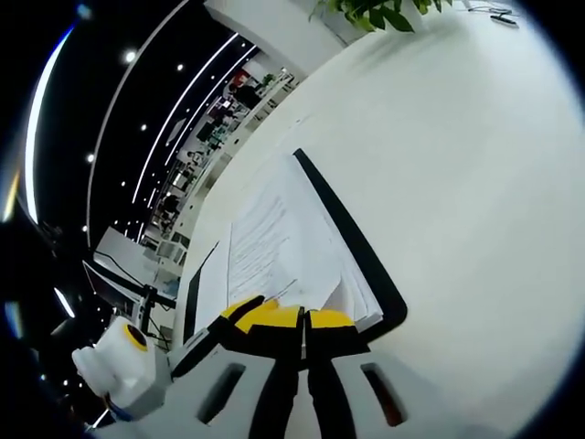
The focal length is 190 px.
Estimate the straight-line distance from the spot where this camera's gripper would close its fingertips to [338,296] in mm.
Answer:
26

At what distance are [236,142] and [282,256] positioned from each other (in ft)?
7.521

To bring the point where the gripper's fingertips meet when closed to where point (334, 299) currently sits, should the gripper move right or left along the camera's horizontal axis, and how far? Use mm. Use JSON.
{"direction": "right", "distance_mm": 20}

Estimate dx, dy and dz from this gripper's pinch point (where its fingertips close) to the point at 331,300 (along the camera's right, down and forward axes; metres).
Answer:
(0.018, -0.008, 0.004)

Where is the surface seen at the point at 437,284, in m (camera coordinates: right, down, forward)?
(0.083, 0.036, 0.091)

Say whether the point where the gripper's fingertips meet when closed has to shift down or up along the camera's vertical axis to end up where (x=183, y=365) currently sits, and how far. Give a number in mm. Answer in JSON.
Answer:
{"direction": "down", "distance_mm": 65}

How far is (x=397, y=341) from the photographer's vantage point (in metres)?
0.092

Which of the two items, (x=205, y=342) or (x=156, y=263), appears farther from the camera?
(x=156, y=263)

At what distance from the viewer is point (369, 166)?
7.23 inches

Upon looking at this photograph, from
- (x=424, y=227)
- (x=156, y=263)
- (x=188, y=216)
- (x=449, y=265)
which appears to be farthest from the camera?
(x=156, y=263)

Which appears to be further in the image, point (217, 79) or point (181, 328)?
point (217, 79)

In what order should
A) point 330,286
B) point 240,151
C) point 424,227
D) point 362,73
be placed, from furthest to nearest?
1. point 240,151
2. point 362,73
3. point 330,286
4. point 424,227

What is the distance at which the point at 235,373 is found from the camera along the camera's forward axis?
49mm

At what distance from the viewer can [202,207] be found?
1.002 m

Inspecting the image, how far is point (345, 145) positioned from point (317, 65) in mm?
2618

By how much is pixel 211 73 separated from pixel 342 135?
262.81 inches

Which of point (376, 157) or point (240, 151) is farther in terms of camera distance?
point (240, 151)

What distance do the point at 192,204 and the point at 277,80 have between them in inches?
153.34

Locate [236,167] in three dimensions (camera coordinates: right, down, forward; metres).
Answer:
(-0.267, -0.238, 0.753)

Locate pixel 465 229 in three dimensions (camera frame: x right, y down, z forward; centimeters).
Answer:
(10.6, 0.3, 9.0)

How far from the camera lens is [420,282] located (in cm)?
10.0

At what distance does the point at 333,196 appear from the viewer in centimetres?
20.2

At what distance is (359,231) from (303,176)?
139 mm

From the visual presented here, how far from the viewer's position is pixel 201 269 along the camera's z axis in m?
0.453

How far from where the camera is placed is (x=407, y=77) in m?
0.203

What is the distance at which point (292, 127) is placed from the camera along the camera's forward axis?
0.453 m

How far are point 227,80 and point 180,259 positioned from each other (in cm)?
565.1
